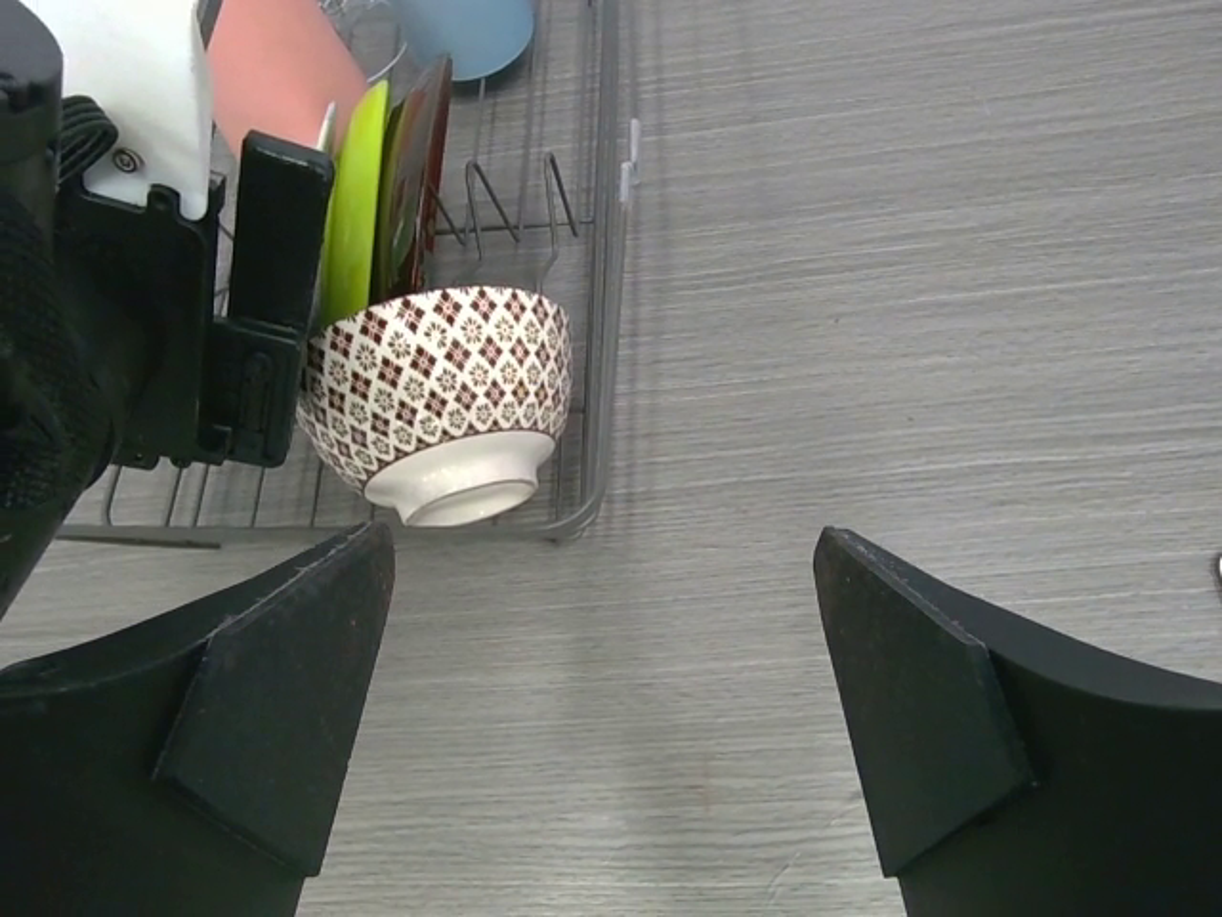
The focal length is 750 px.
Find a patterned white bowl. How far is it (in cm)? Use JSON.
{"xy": [434, 400], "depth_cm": 25.3}
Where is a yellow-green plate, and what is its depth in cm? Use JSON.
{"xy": [358, 167], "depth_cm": 27.3}
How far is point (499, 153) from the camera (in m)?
0.44
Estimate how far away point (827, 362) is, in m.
0.37
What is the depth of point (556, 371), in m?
0.28
